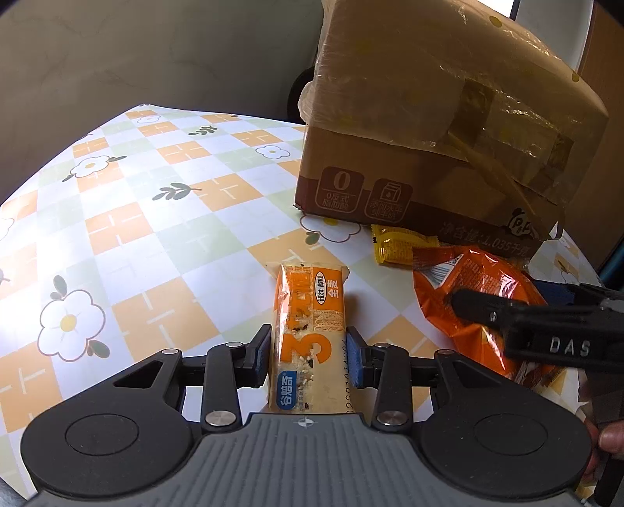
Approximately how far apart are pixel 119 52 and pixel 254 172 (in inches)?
35.25

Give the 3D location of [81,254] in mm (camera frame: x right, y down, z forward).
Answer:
(-182, -9, 182)

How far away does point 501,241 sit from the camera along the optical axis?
26.8 centimetres

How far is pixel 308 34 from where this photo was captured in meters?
1.147

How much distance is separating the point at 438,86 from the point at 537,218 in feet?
0.610

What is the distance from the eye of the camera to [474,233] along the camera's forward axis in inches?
10.45

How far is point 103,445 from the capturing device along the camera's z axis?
0.043 m

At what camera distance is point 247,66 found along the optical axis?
1.060m

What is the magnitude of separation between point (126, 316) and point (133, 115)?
1.432 ft

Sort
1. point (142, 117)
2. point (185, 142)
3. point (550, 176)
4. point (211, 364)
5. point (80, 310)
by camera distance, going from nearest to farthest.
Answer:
point (211, 364)
point (80, 310)
point (550, 176)
point (185, 142)
point (142, 117)

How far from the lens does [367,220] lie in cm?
26.3

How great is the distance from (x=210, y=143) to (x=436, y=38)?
0.969 ft

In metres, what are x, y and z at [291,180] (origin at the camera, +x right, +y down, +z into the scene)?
(-0.019, -0.091, 0.306)

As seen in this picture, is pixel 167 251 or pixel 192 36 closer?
pixel 167 251

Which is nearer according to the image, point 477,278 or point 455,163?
point 477,278

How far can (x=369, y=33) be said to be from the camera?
5.91 inches

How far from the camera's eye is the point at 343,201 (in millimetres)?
252

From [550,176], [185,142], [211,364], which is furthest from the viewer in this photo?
[185,142]

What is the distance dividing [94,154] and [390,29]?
37.2cm

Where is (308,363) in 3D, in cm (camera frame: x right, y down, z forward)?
(0.0, 4.4, 12.8)

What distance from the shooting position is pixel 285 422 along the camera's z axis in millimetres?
61

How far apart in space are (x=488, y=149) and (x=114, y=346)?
311 mm

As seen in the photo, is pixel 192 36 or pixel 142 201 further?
pixel 192 36
